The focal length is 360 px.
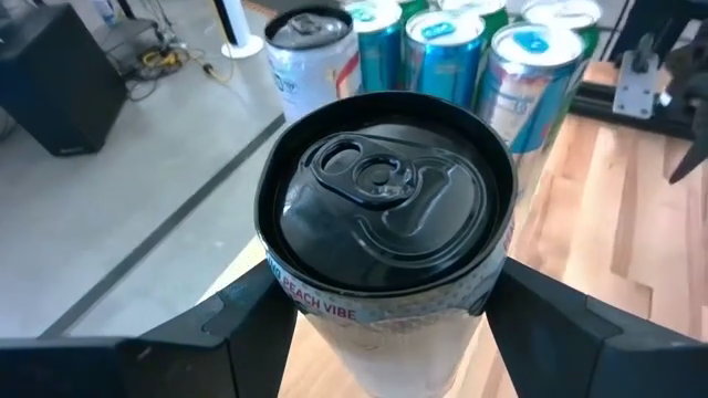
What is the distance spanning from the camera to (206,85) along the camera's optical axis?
232.5 centimetres

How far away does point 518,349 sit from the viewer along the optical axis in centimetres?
8.3

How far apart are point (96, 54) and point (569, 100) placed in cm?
259.9

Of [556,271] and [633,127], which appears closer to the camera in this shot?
[556,271]

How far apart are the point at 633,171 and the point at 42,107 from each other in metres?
2.34

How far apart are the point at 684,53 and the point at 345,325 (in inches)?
25.15

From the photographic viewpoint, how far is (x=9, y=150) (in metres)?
2.06

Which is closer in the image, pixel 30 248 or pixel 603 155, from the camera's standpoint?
pixel 603 155

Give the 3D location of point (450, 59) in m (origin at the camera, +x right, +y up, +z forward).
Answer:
(0.061, 0.093, 0.231)

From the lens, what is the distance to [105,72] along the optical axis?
2130mm

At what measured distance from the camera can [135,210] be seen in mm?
1690

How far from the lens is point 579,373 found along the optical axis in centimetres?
6.4

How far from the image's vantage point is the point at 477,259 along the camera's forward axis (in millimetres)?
70

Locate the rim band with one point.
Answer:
[469, 268]

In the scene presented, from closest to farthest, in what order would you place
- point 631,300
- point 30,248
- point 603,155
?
point 631,300, point 603,155, point 30,248

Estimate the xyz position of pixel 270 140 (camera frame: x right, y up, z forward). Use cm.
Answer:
(-46.4, 33.1, 192.1)

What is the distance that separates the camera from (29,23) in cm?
175.9

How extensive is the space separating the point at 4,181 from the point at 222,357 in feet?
8.60
